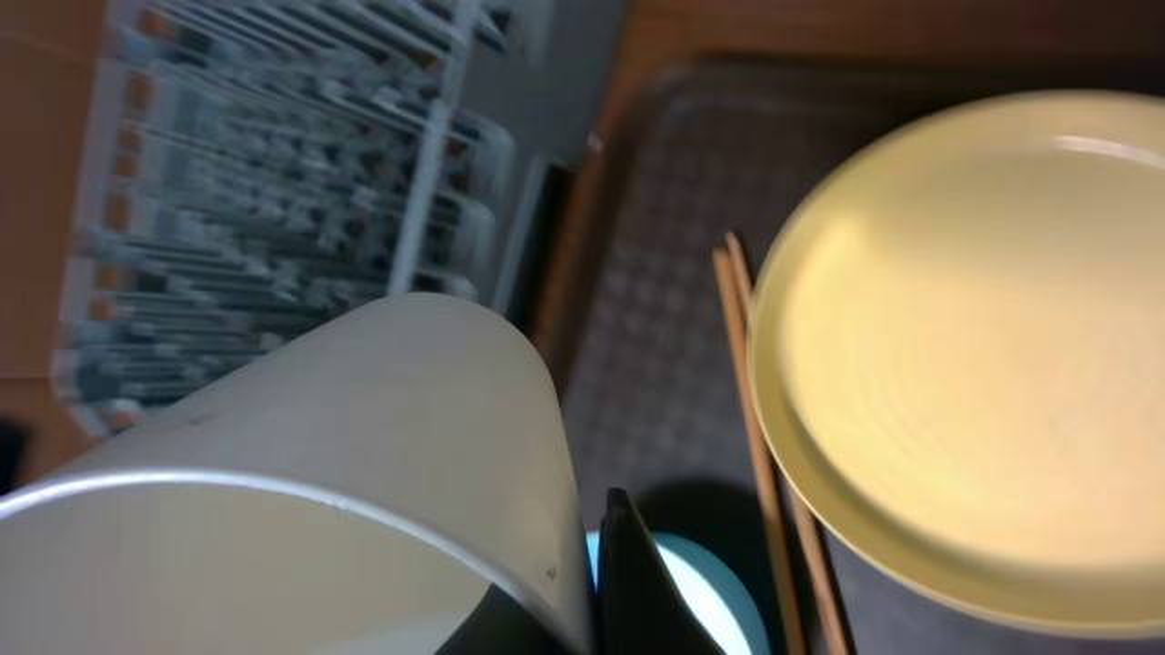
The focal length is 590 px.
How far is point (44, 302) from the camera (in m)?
0.688
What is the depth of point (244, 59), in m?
0.522
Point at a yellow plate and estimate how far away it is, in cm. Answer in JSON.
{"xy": [956, 355], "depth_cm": 23.4}
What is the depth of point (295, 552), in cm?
11.5
